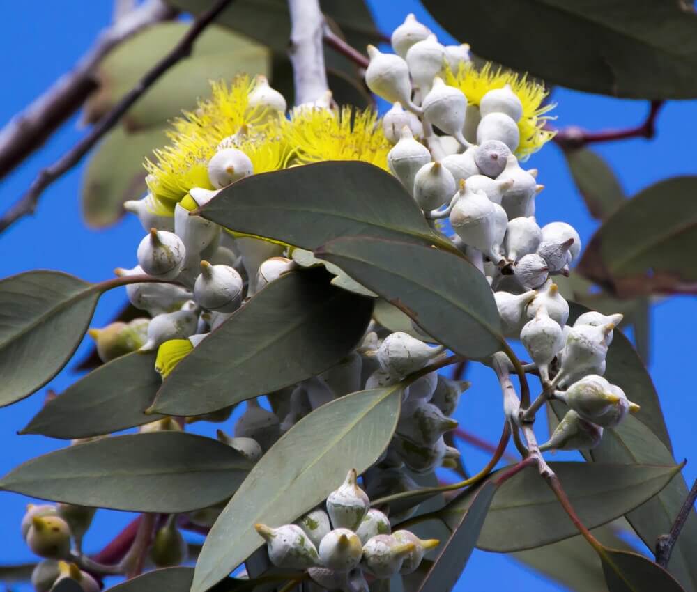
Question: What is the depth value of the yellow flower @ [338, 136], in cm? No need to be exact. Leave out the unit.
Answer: 45

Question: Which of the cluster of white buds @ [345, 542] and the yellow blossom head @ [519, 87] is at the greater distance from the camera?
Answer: yellow blossom head

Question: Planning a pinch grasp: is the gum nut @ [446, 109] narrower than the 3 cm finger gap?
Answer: Yes.

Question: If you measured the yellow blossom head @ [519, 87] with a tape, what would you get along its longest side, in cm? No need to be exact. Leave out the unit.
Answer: 4

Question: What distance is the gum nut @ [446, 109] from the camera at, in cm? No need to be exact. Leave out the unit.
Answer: 46

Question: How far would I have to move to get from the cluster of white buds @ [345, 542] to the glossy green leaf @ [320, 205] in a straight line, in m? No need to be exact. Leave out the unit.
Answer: 0.10

